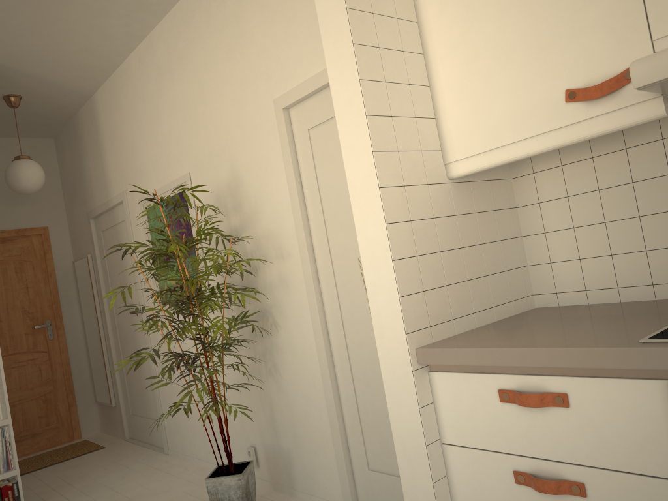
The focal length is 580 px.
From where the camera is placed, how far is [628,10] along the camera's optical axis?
1.25 m

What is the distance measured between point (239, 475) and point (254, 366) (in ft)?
2.08

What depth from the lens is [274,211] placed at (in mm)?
2942

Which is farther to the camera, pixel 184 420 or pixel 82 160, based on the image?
pixel 82 160

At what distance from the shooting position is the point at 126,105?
422cm

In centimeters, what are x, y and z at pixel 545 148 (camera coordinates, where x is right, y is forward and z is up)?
(53, 144, 24)

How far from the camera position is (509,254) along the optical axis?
5.98 feet

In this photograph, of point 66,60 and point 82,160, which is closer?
point 66,60

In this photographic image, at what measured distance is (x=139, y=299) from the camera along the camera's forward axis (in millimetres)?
4436

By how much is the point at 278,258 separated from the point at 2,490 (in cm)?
220

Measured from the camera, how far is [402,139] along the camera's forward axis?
5.20 ft

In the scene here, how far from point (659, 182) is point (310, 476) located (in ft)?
7.21

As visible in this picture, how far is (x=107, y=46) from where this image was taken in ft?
12.8

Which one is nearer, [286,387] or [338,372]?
[338,372]

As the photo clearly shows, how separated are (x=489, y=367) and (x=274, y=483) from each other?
88.4 inches

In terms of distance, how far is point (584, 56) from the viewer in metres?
1.34

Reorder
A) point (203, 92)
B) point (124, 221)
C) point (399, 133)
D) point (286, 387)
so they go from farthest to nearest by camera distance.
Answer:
1. point (124, 221)
2. point (203, 92)
3. point (286, 387)
4. point (399, 133)

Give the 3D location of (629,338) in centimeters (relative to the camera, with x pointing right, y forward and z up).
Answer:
(59, 116, -19)

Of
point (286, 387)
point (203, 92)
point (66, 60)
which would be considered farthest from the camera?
point (66, 60)

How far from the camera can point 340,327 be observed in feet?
8.83

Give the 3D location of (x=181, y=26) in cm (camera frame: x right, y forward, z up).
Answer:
(-91, 346, 132)

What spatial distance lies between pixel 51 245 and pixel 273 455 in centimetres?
350

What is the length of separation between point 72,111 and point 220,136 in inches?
97.0
